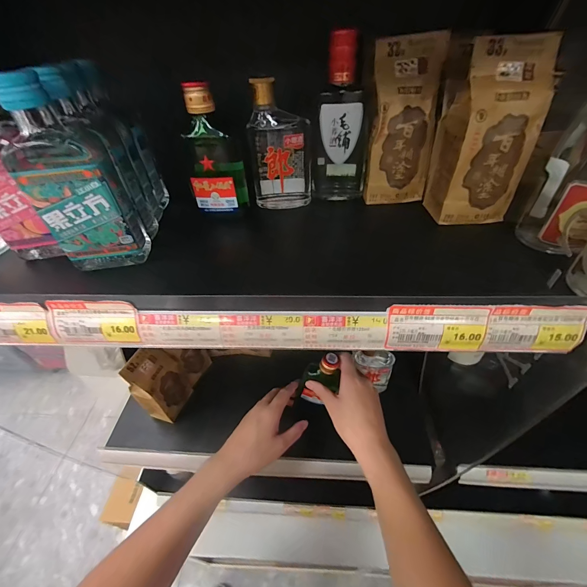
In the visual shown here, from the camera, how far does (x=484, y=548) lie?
66.6 centimetres

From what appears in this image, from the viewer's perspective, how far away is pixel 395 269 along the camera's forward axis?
40.6 cm

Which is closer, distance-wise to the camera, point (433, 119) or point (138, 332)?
point (138, 332)

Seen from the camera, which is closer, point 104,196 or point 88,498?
point 104,196

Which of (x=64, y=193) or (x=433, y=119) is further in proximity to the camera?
(x=433, y=119)

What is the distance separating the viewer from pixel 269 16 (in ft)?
1.17

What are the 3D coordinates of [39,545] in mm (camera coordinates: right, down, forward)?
(-1229, 1218, 1385)

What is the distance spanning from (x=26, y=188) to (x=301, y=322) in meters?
0.23

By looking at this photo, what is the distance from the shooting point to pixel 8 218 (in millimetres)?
265

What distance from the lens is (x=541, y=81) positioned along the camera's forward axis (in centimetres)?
23.6

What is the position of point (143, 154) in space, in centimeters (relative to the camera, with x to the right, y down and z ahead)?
(-16.7, -15.4, 31.8)

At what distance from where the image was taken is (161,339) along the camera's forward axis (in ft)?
0.73

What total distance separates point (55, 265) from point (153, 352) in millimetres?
215

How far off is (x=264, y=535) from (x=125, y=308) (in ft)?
3.61

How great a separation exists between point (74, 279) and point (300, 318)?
0.25m

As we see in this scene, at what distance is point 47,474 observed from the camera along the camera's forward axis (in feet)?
5.46

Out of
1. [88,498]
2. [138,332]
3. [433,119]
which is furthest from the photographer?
[88,498]

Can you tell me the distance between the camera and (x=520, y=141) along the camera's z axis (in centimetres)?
25.0

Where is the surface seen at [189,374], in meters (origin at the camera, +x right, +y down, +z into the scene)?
(-0.201, 0.156, 0.555)

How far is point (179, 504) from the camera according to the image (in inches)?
14.17

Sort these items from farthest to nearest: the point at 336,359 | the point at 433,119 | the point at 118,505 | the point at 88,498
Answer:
the point at 88,498, the point at 118,505, the point at 336,359, the point at 433,119

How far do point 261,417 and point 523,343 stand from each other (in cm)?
33.7

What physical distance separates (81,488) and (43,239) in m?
1.90
